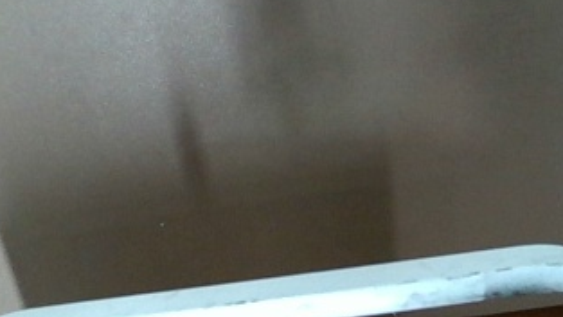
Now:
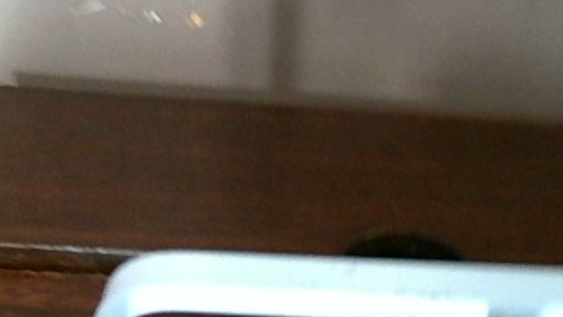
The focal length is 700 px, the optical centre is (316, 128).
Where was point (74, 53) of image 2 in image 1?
out of view
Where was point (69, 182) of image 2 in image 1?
out of view
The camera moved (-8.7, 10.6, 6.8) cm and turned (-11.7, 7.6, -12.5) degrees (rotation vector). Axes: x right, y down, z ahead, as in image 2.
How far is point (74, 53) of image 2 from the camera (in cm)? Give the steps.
In image 1: out of view, so can't triangulate
Estimated depth: about 29.4 cm
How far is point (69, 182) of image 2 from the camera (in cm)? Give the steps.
In image 1: out of view, so can't triangulate
Estimated depth: about 23.5 cm
